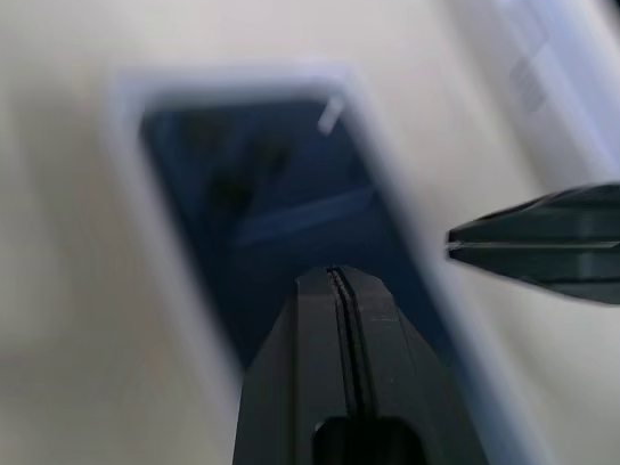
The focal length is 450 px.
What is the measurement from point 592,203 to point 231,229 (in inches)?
3.97

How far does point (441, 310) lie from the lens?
149 millimetres

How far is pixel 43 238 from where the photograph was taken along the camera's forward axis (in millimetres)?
98

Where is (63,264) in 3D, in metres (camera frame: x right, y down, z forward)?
(-0.055, 0.007, 0.098)

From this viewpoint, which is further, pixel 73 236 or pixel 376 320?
pixel 73 236

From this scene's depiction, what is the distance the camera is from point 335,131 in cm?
15.0

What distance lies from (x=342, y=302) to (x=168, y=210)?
54mm

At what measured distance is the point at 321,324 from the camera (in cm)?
7.0

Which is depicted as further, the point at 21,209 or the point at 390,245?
the point at 390,245

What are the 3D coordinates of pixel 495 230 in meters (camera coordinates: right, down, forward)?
(0.051, 0.000, 0.127)

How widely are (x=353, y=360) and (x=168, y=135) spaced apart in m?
0.08

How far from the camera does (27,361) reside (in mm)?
89

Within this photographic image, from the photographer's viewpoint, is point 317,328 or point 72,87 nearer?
point 317,328

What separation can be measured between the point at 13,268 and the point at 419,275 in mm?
113

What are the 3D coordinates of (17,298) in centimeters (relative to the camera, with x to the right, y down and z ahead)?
(-6.2, 1.4, 9.2)

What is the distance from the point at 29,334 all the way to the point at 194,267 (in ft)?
0.12

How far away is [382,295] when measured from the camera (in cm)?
7.7

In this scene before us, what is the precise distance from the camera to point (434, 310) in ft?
0.47

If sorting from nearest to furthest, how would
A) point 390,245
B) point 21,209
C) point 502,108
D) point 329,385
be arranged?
point 329,385
point 21,209
point 390,245
point 502,108

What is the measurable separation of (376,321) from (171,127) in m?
0.08

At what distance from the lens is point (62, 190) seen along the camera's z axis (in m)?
0.10

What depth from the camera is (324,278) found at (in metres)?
0.08

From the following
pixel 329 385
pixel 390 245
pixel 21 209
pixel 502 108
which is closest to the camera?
pixel 329 385
